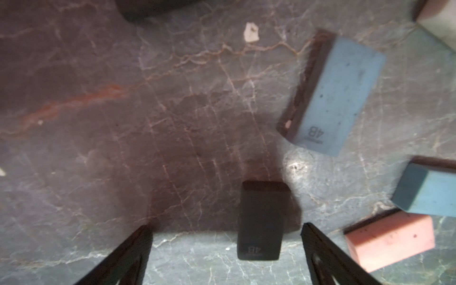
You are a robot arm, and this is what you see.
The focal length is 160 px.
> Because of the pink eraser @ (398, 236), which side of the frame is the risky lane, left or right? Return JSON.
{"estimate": "right"}
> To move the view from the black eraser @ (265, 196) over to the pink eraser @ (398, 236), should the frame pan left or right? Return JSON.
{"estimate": "right"}
